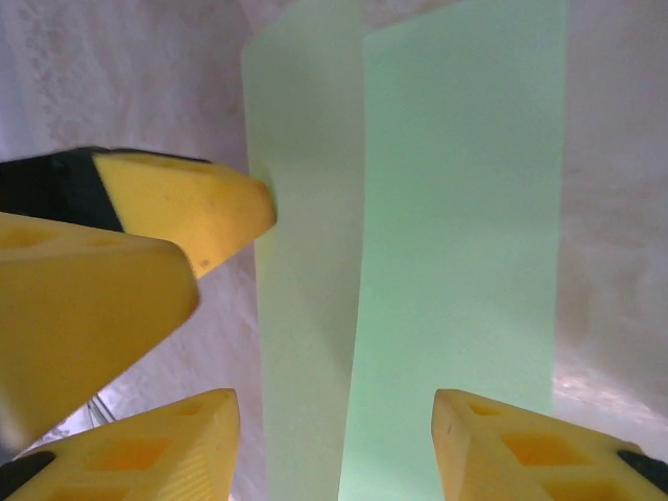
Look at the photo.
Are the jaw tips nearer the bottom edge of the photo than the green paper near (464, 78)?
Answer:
Yep.
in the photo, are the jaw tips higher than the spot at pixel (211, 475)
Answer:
Yep.
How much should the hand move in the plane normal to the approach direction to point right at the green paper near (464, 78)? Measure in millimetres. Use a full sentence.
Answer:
The in-plane displacement from the gripper axis to the green paper near (464, 78) amounts to 33 millimetres to the right and 68 millimetres up.
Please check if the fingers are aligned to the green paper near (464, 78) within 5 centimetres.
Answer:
Nope
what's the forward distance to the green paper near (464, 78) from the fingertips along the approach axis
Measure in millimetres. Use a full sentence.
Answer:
The approach-axis offset between the TCP and the green paper near (464, 78) is 45 millimetres.
